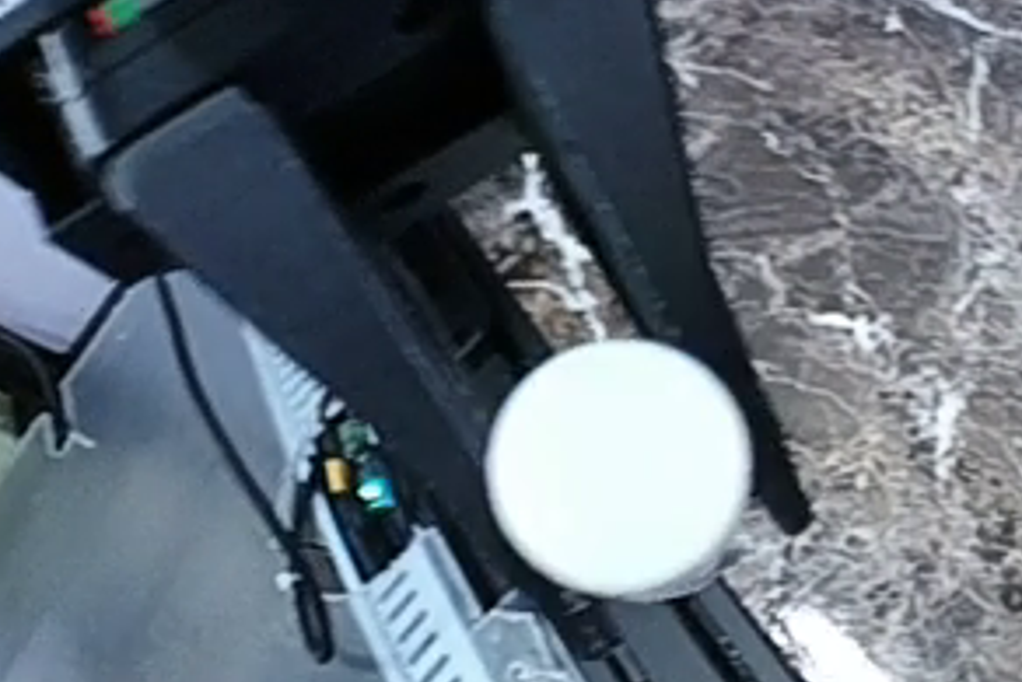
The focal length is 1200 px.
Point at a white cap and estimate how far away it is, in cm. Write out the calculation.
Location: (621, 438)
Edges: (488, 468), (750, 468)
Span in pixels = 750 - 488 = 262 px
Actual span ~ 2.4 cm
Distance = focal length * actual span / span in pixels = 1200 * 2.4 / 262 = 11.0 cm
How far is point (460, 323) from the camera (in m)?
0.486
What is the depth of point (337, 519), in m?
0.481
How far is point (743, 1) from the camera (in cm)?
47.3
